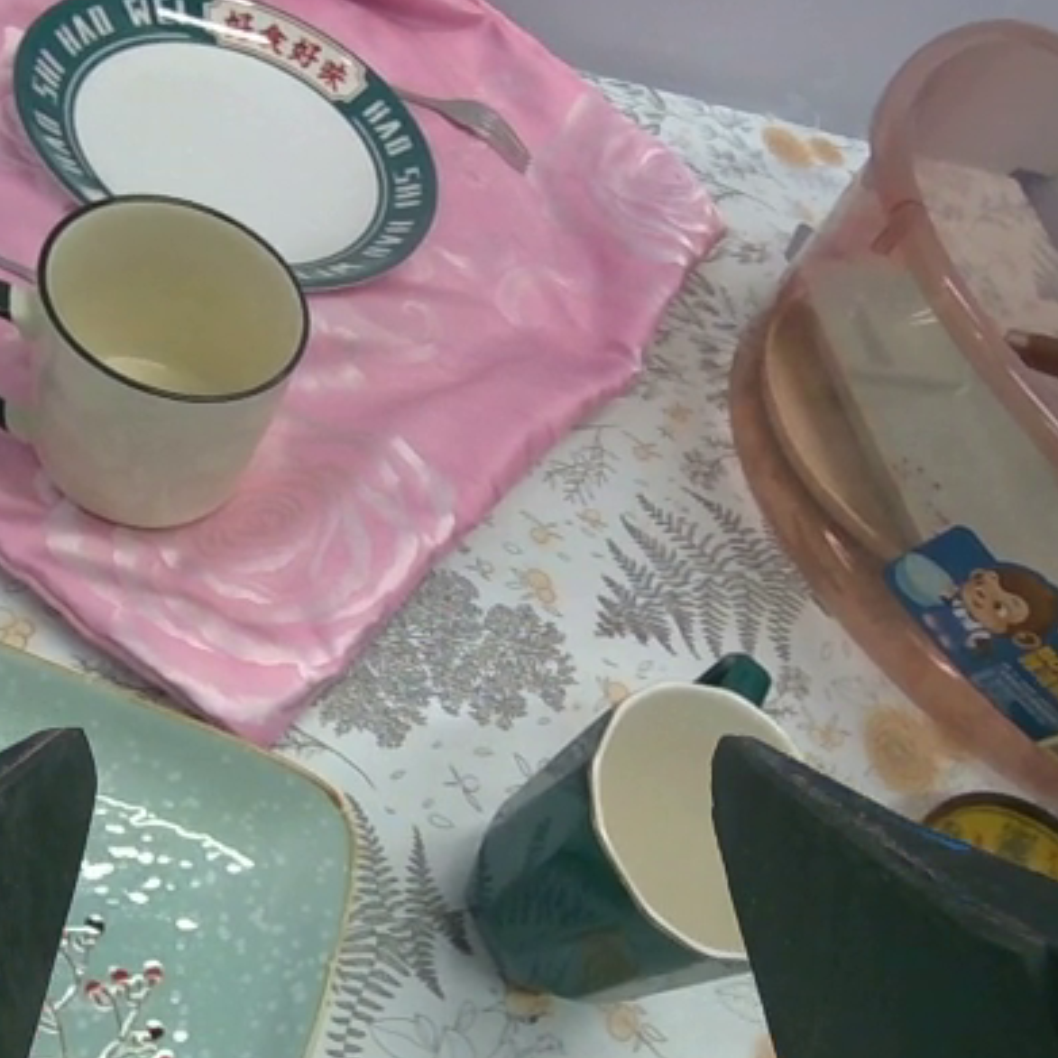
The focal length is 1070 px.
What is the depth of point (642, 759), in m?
0.306
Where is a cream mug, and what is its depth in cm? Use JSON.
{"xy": [163, 323], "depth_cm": 40.2}
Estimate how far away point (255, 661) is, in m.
0.373
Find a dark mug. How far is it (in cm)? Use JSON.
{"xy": [596, 891], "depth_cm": 28.8}
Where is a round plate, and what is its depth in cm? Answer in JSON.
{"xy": [155, 87], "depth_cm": 50.4}
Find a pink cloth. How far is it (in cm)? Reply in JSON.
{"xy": [445, 372], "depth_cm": 48.8}
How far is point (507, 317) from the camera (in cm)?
53.0
